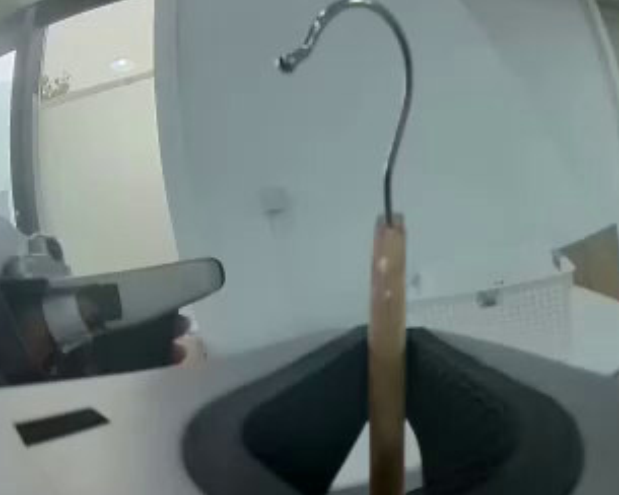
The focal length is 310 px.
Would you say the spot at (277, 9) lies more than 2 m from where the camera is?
no
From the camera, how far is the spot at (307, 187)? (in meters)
Its depth is about 1.099 m.
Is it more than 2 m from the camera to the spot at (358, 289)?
no
